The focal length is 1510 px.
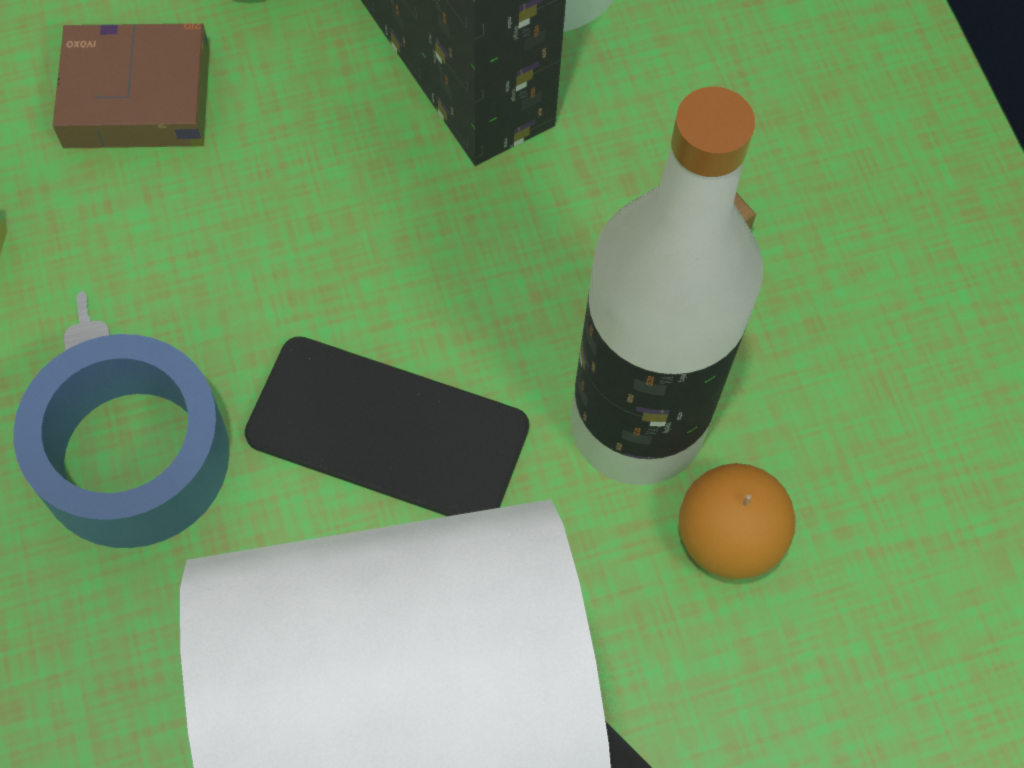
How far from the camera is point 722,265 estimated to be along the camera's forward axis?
63.9cm

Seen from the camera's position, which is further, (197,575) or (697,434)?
(697,434)

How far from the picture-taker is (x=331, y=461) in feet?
2.707

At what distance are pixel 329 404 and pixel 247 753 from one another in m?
0.431

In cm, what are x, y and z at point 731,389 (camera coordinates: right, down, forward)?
(12.5, 0.3, 85.7)

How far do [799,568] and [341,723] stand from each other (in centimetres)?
44.3

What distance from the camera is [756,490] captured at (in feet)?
2.539

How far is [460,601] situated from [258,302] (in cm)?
47.1

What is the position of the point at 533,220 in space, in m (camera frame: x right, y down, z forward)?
(0.013, -0.097, 0.898)

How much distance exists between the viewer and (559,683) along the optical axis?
42.6 cm

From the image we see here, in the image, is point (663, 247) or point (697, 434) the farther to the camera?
point (697, 434)

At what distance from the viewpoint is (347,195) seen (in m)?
0.902

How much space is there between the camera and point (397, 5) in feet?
2.928

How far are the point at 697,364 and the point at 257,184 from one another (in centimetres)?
33.9

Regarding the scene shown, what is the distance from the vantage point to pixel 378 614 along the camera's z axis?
17.00 inches

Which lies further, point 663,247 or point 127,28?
point 127,28

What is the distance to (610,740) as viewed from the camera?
0.496 m
